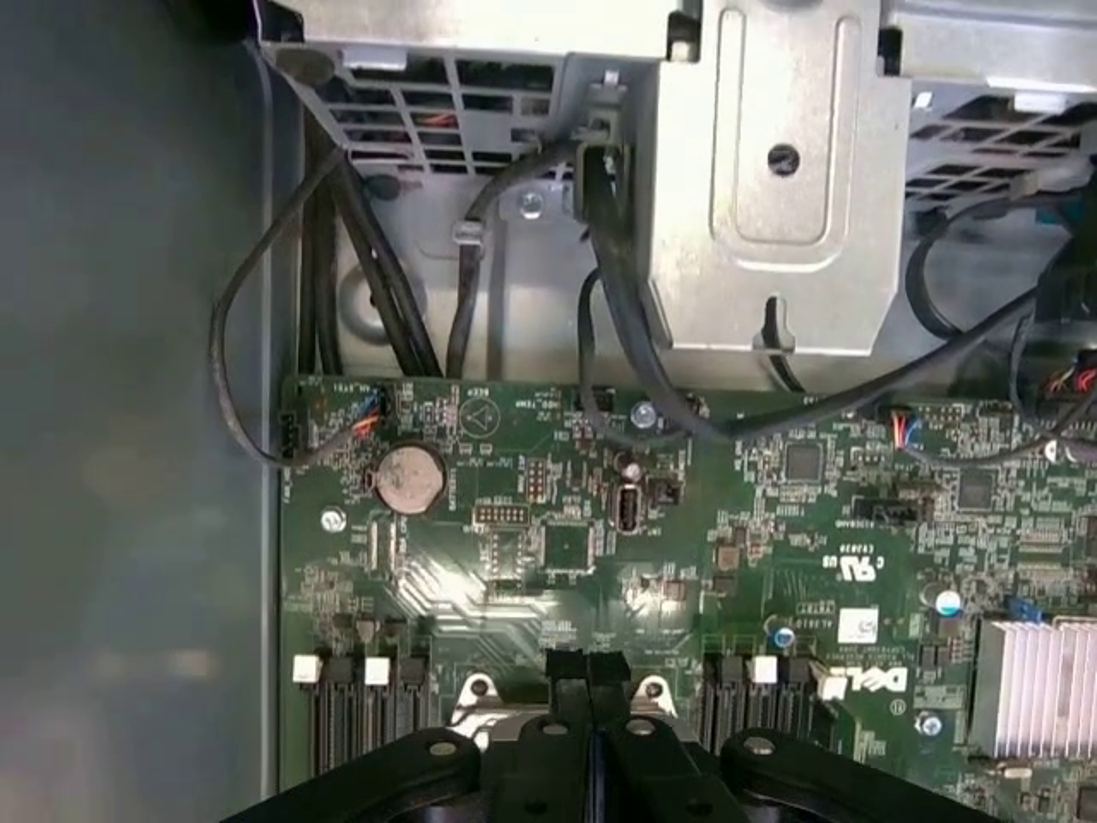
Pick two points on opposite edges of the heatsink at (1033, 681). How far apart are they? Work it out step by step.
Real size ≈ 4.5 cm
Edge pixels: (1033, 623), (1033, 756)
Apparent size = 756 - 623 = 133 px
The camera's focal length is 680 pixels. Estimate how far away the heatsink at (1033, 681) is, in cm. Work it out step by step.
Depth = focal length × real size / apparent size = 680 × 4.5 / 133 = 23.0 cm
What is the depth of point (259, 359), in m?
0.197
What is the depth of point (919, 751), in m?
0.227
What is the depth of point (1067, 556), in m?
0.224
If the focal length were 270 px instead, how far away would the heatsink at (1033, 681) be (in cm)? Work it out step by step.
Depth = focal length × real size / apparent size = 270 × 4.5 / 133 = 9.1 cm
